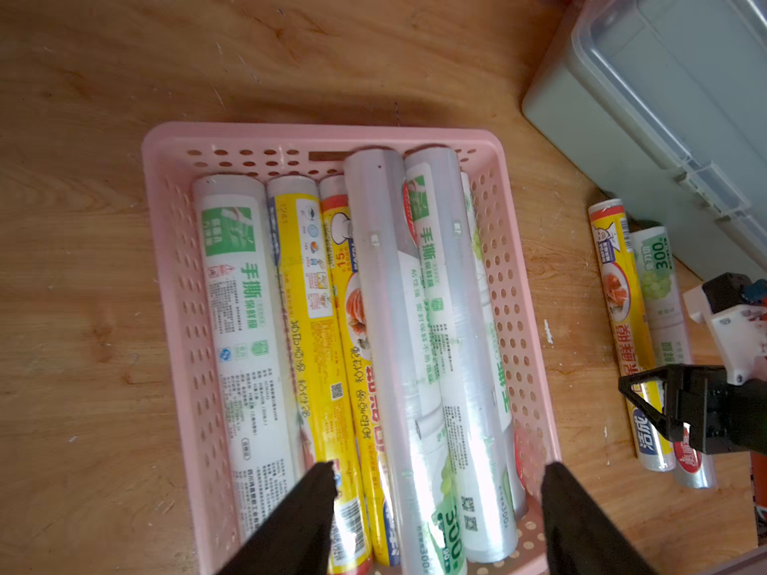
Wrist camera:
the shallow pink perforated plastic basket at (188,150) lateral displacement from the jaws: 6.1 in left.
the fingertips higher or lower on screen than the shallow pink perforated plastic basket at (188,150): Lower.
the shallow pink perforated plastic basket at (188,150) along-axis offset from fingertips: 6.4 in.
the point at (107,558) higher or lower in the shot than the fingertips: Lower.
